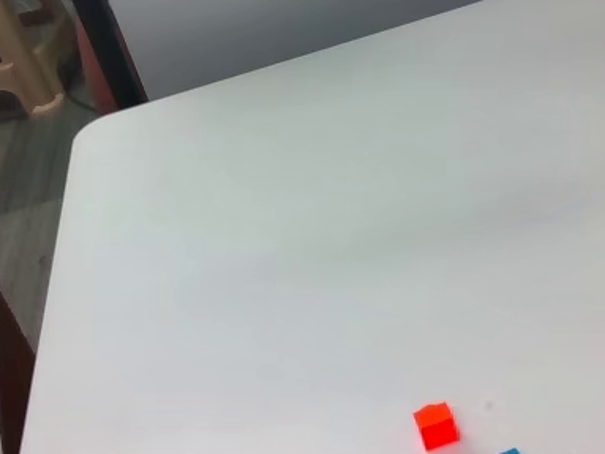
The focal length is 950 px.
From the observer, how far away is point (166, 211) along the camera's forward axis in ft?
2.048

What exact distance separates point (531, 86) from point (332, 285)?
20.6 cm

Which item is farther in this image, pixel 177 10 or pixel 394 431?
pixel 177 10

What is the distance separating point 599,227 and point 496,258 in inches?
2.13

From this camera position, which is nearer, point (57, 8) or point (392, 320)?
point (392, 320)

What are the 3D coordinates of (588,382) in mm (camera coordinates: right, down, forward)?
(123, 67, 429)

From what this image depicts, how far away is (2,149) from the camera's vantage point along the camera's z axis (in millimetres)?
2493

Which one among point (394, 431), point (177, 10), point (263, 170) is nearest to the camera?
point (394, 431)

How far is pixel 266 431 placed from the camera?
1.493 feet

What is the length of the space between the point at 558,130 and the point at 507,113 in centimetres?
3.9

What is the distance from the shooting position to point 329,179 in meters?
0.604

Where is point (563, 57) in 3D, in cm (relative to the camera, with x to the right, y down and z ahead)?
(17.2, -11.2, 64.0)

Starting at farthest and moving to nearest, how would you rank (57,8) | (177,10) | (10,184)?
1. (57,8)
2. (10,184)
3. (177,10)

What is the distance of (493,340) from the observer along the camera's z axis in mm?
462

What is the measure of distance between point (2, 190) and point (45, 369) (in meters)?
1.893

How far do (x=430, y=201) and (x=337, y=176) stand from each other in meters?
0.070

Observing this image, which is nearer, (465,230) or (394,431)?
(394,431)

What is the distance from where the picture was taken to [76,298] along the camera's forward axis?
0.577 metres

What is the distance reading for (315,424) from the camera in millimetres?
450

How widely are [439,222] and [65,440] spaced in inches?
9.12

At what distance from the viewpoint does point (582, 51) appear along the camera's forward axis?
641mm

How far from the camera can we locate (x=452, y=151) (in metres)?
0.591

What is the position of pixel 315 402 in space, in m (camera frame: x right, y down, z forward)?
(0.006, 0.083, 0.461)
